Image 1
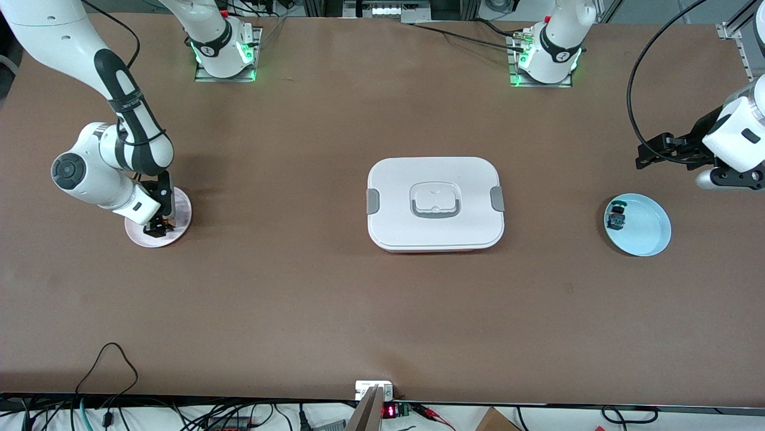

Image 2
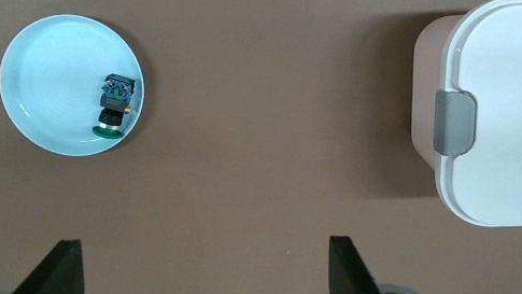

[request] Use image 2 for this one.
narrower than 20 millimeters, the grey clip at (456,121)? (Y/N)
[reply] N
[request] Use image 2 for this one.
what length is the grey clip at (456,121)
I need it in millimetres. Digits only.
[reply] 67
